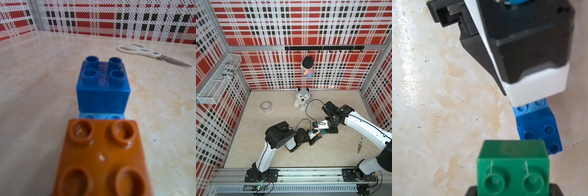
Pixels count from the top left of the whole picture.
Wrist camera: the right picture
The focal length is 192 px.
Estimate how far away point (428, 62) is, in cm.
21.4
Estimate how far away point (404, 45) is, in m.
0.21
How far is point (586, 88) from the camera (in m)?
0.24
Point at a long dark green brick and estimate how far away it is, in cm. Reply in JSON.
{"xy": [513, 170], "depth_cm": 8.3}
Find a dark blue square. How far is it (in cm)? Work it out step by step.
Location: (539, 131)
Opposite edges: (518, 134), (556, 123)
Apparent span = sqrt((556 - 518)^2 + (134 - 123)^2) = 40 px
Physical span ≈ 3.2 cm
Distance from the camera = focal length * physical span / apparent span = 192 * 3.2 / 40 = 15.4 cm
